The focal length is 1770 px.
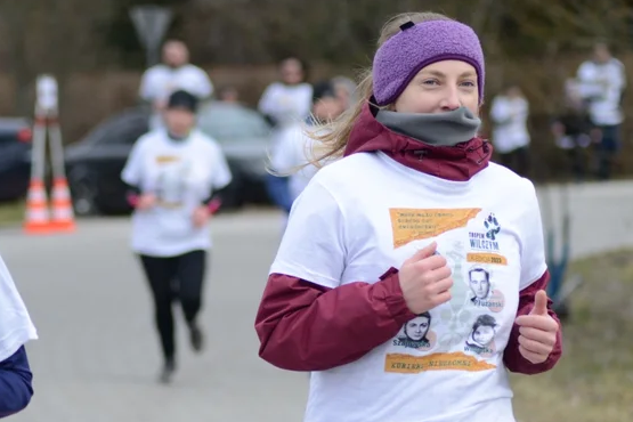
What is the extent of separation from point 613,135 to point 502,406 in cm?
2305

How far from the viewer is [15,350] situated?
3522 millimetres

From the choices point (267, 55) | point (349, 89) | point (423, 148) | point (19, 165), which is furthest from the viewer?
point (267, 55)

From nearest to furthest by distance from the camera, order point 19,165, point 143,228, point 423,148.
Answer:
1. point 423,148
2. point 143,228
3. point 19,165

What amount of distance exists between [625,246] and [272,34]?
1031 inches

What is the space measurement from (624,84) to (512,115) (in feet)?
34.4

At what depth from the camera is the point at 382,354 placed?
371 centimetres

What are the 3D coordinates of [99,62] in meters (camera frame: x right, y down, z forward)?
(-5.22, -3.58, 42.89)

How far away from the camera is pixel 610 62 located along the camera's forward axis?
14.3 metres

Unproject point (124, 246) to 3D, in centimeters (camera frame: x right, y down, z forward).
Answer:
(-216, 41, 1997)

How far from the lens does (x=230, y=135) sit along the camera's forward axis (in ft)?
83.7

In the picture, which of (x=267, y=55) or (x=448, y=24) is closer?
(x=448, y=24)

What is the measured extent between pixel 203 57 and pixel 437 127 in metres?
42.4

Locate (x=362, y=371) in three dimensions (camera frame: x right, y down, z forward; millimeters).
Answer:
(96, 338, 3724)

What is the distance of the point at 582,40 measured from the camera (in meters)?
12.1

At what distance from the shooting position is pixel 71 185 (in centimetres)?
2569

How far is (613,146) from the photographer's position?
27.1 meters

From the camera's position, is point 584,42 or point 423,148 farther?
point 584,42

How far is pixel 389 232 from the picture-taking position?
3.76 m

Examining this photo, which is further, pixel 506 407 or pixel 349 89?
pixel 349 89

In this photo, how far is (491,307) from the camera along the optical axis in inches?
148

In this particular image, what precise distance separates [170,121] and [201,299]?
1134mm

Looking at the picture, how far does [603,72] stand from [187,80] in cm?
686
